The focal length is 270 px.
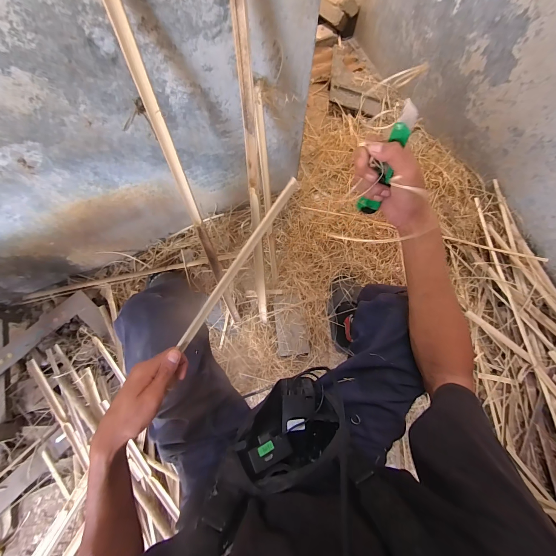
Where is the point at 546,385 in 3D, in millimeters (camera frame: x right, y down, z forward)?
(867, 347, 885)

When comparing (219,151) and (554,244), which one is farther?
(554,244)

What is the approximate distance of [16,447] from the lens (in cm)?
87.2

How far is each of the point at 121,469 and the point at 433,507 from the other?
39.3 centimetres

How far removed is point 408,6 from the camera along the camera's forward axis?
1115mm

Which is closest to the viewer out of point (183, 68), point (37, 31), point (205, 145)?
point (37, 31)

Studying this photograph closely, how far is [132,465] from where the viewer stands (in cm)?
80.1

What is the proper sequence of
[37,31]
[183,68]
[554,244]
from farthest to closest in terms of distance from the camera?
[554,244] > [183,68] > [37,31]

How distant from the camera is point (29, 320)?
3.356 ft

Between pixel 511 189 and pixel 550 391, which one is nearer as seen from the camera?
pixel 550 391

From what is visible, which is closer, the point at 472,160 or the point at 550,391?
the point at 550,391

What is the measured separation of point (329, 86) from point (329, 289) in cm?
98.5

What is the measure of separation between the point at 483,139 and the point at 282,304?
0.984 m

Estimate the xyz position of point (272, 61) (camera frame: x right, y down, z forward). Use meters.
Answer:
(-0.012, -0.504, 0.637)

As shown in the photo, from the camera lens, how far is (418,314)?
424 mm

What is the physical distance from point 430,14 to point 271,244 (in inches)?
43.02

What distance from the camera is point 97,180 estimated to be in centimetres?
72.6

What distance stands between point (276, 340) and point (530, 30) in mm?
1224

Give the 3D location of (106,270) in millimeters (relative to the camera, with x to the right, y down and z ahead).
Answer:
(-677, -29, 1081)

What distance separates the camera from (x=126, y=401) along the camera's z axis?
35.6 cm

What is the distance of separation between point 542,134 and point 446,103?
411 millimetres

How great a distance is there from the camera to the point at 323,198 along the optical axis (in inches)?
44.70

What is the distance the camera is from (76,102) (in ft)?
1.786
